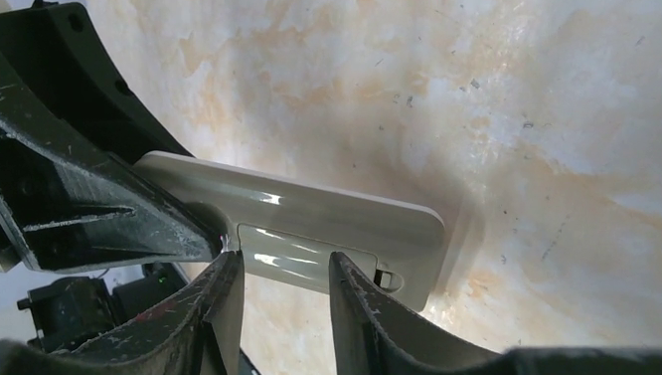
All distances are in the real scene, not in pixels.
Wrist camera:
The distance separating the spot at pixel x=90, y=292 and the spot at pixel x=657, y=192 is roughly 46.4 centimetres.
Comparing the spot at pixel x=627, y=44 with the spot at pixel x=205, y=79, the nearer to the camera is the spot at pixel x=627, y=44.
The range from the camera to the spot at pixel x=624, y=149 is 11.9 centimetres.
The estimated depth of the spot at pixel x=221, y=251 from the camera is 17.0 centimetres.
